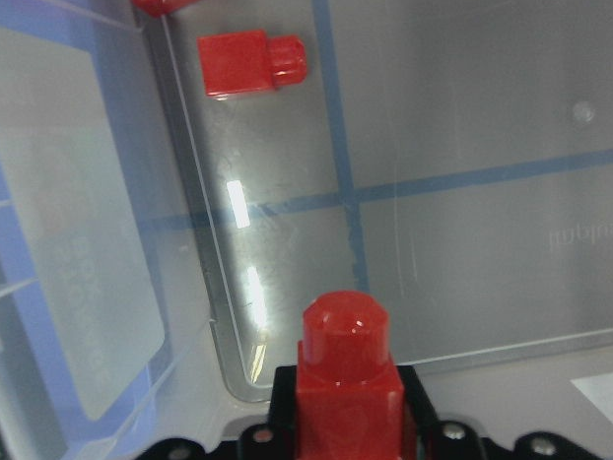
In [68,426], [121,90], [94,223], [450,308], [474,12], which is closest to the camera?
[68,426]

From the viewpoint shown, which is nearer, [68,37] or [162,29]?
[68,37]

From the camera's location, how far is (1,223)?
151 millimetres

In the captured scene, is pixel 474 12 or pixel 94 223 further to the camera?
pixel 474 12

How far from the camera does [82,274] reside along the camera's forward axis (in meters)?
0.187

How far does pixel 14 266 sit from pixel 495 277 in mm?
280

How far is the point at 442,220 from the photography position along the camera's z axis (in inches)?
12.03

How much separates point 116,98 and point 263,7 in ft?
0.344

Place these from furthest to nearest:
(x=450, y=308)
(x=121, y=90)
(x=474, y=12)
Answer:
1. (x=450, y=308)
2. (x=474, y=12)
3. (x=121, y=90)

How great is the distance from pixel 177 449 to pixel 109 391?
0.107 meters

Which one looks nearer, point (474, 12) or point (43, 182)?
point (43, 182)

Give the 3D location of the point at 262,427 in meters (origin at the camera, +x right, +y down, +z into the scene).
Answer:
(-0.011, 0.050, 0.115)

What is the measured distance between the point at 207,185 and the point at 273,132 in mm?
55

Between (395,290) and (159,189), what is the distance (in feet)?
0.554

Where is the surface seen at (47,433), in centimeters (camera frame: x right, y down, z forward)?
(-9.0, 7.1, 16.0)

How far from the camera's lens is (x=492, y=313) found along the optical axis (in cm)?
32.0

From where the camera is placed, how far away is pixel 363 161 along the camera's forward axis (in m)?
0.297

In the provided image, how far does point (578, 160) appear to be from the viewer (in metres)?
0.297

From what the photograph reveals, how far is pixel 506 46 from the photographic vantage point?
0.923 feet

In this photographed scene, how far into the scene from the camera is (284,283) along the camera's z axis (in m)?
0.315

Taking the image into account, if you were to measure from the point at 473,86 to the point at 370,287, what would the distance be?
147 mm

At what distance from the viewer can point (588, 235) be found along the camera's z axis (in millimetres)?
308

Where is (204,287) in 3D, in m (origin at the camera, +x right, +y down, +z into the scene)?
(-0.070, 0.039, 0.314)
